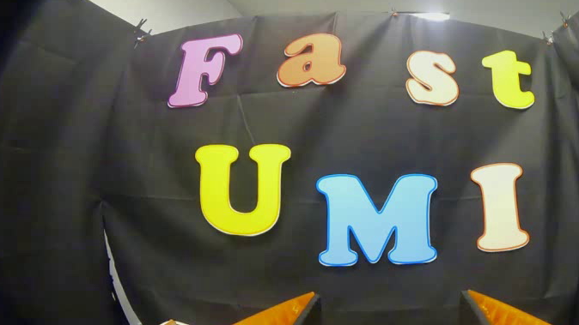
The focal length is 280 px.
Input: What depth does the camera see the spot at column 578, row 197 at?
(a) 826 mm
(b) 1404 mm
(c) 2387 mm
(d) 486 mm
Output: d
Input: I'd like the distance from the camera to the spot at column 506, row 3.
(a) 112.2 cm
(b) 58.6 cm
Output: a
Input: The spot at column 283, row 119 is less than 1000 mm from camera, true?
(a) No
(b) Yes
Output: b
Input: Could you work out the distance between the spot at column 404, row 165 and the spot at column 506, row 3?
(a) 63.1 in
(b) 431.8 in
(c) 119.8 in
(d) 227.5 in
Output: a
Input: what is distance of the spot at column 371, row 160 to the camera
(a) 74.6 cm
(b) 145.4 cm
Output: a
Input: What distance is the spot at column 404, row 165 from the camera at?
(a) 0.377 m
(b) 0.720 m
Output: b
